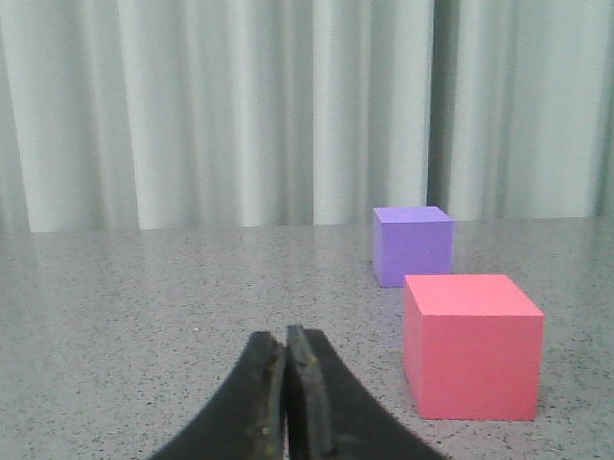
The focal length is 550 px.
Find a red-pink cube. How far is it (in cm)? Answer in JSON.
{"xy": [473, 329], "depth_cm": 27.7}
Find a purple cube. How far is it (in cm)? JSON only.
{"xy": [412, 236], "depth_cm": 47.2}
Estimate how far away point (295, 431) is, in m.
0.104
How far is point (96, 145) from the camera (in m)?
0.722
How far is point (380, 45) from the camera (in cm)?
67.5
